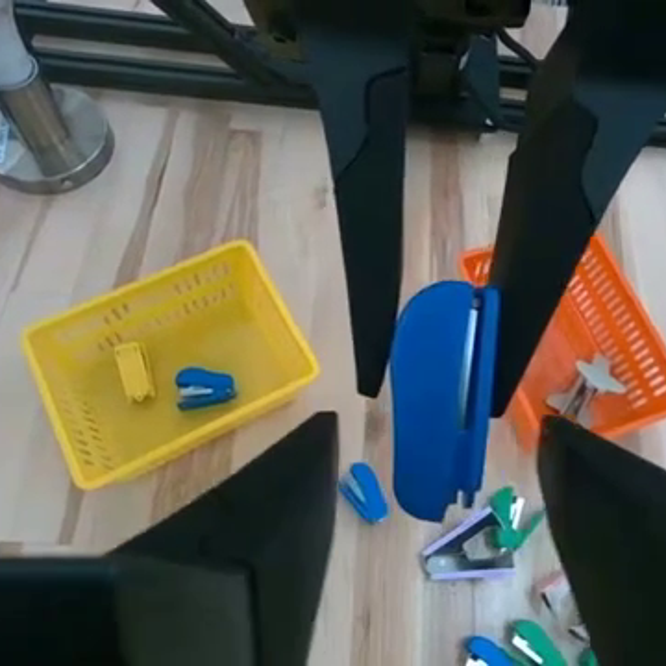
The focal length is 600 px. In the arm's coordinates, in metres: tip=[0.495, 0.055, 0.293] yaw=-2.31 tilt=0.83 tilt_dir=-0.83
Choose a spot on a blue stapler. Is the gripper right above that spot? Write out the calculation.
Blue stapler: pixel (437, 417)
Going straight down, the gripper lands at: (441, 437)
Error right in the image ≈ -0.003 m
Error up in the image ≈ -0.001 m
Image right, in the arm's axes = (cos(yaw), sin(yaw)) = (cos(-2.31), sin(-2.31)) = (-0.674, -0.739)
Image up, in the arm's axes = (-sin(yaw), cos(yaw)) = (0.739, -0.674)
Move = error right × image right + error up × image up = -0.003 × (-0.674, -0.739) + (-0.001) × (0.739, -0.674) = (0.001, 0.003) m
Goal = tip + move = (0.495, 0.055) + (0.001, 0.003) = (0.496, 0.058) m
Length of the move = √(0.001² + 0.003²) = 0.003 m
Lined up (within 0.02 m)? 0.003 < 0.02, so yes
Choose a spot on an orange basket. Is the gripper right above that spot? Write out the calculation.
Orange basket: pixel (615, 343)
Going straight down, the gripper lands at: (441, 437)
Error right in the image ≈ 0.189 m
Error up in the image ≈ 0.162 m
Image right, in the arm's axes = (cos(yaw), sin(yaw)) = (cos(-2.31), sin(-2.31)) = (-0.674, -0.739)
Image up, in the arm's axes = (-sin(yaw), cos(yaw)) = (0.739, -0.674)
Move = error right × image right + error up × image up = 0.189 × (-0.674, -0.739) + 0.162 × (0.739, -0.674) = (-0.008, -0.249) m
Goal = tip + move = (0.495, 0.055) + (-0.008, -0.249) = (0.487, -0.194) m
Length of the move = √((-0.008)² + (-0.249)²) = 0.249 m
Lined up (within 0.02 m)? 0.249 ≥ 0.02, so no
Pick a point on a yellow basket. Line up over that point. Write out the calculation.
Yellow basket: pixel (163, 352)
Going straight down, the gripper lands at: (441, 437)
Error right in the image ≈ -0.138 m
Error up in the image ≈ 0.148 m
Image right, in the arm's axes = (cos(yaw), sin(yaw)) = (cos(-2.31), sin(-2.31)) = (-0.674, -0.739)
Image up, in the arm's axes = (-sin(yaw), cos(yaw)) = (0.739, -0.674)
Move = error right × image right + error up × image up = -0.138 × (-0.674, -0.739) + 0.148 × (0.739, -0.674) = (0.202, 0.002) m
Goal = tip + move = (0.495, 0.055) + (0.202, 0.002) = (0.697, 0.057) m
Length of the move = √(0.202² + 0.002²) = 0.202 m
Lined up to begin with (within 0.02 m)? 0.202 ≥ 0.02, so no
